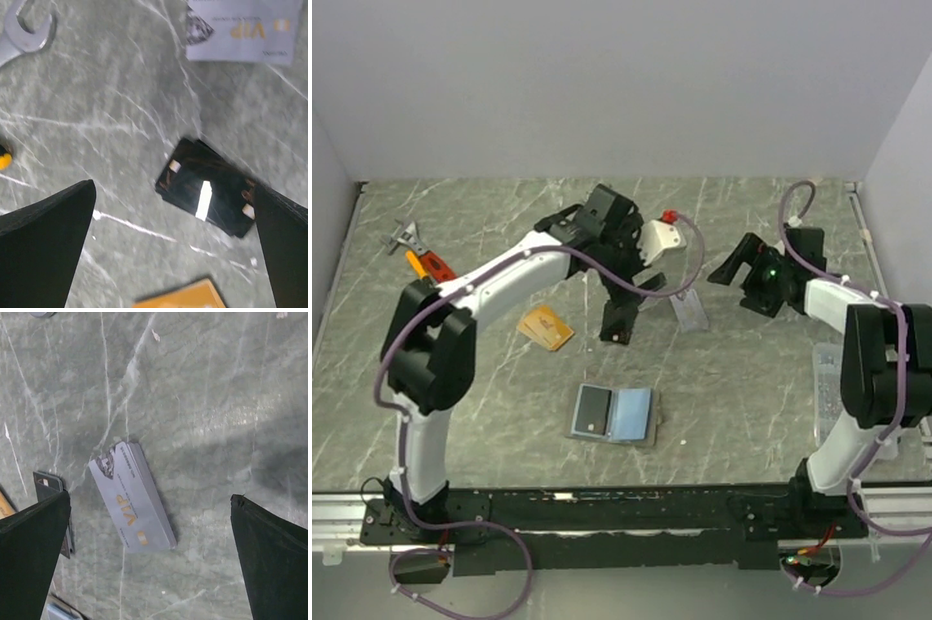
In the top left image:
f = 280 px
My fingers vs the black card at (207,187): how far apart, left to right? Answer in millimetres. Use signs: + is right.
+26
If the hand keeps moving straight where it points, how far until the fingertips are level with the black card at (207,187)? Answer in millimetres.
56
